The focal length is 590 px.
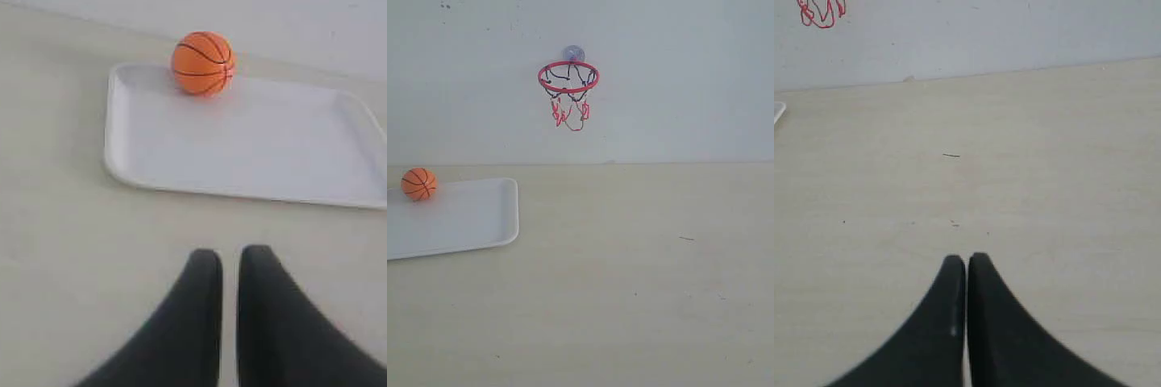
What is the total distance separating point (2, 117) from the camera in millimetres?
474

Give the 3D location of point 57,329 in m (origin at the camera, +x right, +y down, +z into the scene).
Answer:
(-0.072, 0.072, 0.326)

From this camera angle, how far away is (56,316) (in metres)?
0.333

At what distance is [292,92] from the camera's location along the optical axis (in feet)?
1.963

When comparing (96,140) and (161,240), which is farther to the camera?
(96,140)

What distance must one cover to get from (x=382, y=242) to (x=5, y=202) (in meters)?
0.267

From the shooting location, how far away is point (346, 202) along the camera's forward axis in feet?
1.510

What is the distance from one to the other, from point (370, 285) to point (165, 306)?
1.095 feet

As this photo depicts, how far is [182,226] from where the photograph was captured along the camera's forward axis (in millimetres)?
411

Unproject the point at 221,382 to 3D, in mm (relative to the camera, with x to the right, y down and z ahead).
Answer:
(15, 100, 322)

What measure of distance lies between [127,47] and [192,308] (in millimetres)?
560

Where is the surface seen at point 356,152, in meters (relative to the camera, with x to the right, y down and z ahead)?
(0.149, -0.037, 0.535)

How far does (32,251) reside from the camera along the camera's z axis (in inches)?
14.44

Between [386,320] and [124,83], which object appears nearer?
[386,320]

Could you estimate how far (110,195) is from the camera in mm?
423

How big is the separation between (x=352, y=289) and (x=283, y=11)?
0.347 metres

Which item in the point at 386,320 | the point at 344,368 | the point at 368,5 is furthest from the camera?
the point at 368,5

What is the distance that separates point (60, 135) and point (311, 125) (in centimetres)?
23.5

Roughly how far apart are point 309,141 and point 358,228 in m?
0.116

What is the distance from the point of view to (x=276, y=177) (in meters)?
0.479

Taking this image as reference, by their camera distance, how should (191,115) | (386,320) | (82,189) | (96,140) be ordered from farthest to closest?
1. (191,115)
2. (96,140)
3. (82,189)
4. (386,320)

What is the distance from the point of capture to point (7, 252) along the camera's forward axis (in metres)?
0.364

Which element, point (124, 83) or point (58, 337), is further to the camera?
point (124, 83)
